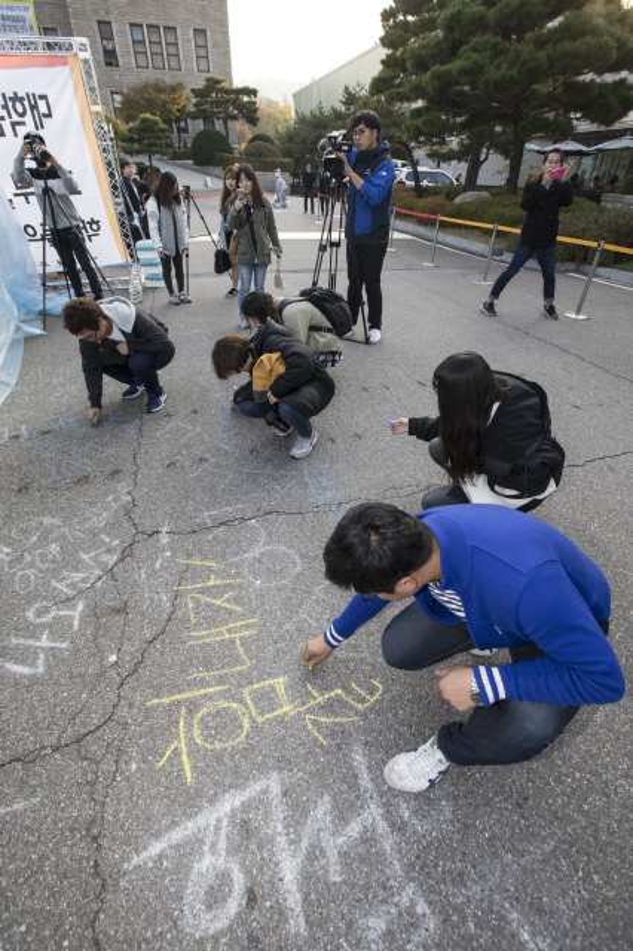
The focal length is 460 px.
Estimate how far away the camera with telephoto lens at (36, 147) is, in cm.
509.0
